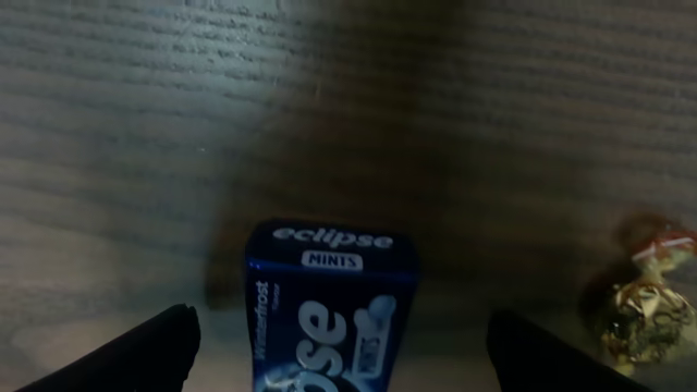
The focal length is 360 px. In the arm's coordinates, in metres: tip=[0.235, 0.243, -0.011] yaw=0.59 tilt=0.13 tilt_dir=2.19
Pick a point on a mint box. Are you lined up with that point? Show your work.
Mint box: at (331, 294)
Where the gripper would land: (347, 308)
Error right in the image: about -0.004 m
Error up in the image: about 0.019 m
Image right, in the arm's axes = (cos(yaw), sin(yaw)) = (cos(0.59), sin(0.59)) = (0.831, 0.556)
Image up, in the arm's axes = (-sin(yaw), cos(yaw)) = (-0.556, 0.831)
Move = error right * image right + error up * image up = -0.004 * (0.831, 0.556) + 0.019 * (-0.556, 0.831) = (-0.014, 0.014) m
Target = tip + move = (0.235, 0.243) + (-0.014, 0.014) = (0.221, 0.257) m
Distance to move = sqrt((-0.014)^2 + 0.014^2) = 0.01980 m
Lined up (within 0.02 m)? 0.01980 < 0.02, so yes
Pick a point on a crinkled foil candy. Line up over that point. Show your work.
Crinkled foil candy: at (643, 310)
Where the gripper would land: (347, 308)
Error right in the image: about 0.076 m
Error up in the image: about 0.006 m
Image right, in the arm's axes = (cos(yaw), sin(yaw)) = (cos(0.59), sin(0.59)) = (0.831, 0.556)
Image up, in the arm's axes = (-sin(yaw), cos(yaw)) = (-0.556, 0.831)
Move = error right * image right + error up * image up = 0.076 * (0.831, 0.556) + 0.006 * (-0.556, 0.831) = (0.060, 0.047) m
Target = tip + move = (0.235, 0.243) + (0.060, 0.047) = (0.295, 0.290) m
Distance to move = sqrt(0.060^2 + 0.047^2) = 0.076 m
Lined up before moving (within 0.02 m)? 0.076 >= 0.02, so no
